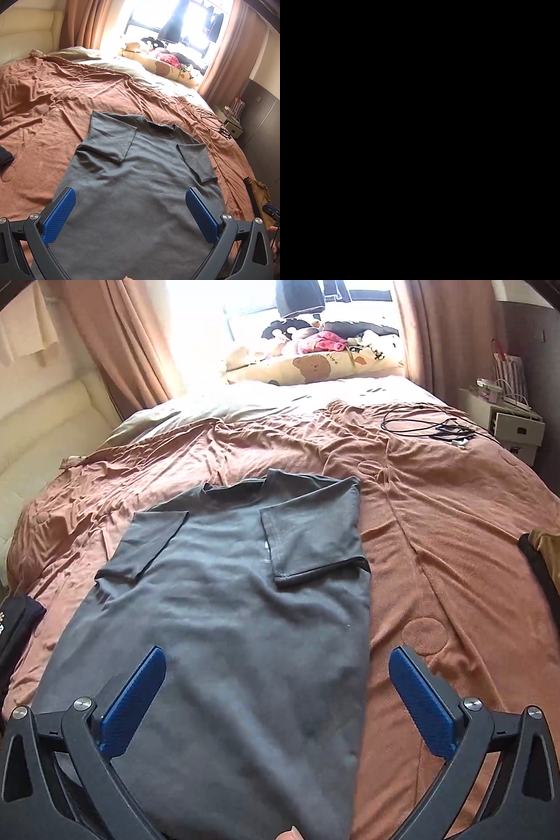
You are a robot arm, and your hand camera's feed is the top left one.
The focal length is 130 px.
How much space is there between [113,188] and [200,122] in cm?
70.7

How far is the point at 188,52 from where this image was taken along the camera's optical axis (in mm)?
1838

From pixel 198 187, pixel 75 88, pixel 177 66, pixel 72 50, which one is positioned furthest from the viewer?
pixel 177 66

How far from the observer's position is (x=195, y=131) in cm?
67.5

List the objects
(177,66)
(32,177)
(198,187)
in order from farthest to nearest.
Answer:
1. (177,66)
2. (198,187)
3. (32,177)

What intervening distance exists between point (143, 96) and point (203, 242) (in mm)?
774

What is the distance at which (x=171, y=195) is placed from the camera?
0.355 m

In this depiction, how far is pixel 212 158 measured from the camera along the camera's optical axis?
0.598 m

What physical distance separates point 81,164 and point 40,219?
0.296m

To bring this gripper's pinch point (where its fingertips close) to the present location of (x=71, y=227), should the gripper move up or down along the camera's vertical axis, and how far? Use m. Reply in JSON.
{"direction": "down", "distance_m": 0.136}

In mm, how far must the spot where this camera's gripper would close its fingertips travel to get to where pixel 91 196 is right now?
200

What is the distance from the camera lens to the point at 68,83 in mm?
626

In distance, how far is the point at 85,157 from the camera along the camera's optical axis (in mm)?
351

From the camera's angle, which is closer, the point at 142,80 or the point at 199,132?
the point at 199,132

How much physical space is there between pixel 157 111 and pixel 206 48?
7.830 ft

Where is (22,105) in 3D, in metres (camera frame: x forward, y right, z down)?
(0.396, -0.507, -0.166)

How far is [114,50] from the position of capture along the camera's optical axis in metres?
1.326

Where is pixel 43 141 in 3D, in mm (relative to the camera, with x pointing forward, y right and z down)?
(343, -307, 0)

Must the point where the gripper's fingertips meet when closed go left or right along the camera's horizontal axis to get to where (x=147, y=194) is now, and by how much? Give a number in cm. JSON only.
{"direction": "right", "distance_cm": 3.2}

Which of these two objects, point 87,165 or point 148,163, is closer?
point 87,165

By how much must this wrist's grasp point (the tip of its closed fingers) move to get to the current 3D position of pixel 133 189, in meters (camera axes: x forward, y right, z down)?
(0.205, -0.006, 0.086)

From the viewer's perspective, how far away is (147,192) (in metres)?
0.340

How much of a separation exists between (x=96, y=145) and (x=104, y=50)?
1466 millimetres

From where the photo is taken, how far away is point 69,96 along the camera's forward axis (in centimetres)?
53.8

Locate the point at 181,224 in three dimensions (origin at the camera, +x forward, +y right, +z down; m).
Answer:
(0.290, 0.117, 0.223)

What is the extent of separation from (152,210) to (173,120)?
0.488 meters

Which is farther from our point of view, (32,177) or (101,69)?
(101,69)
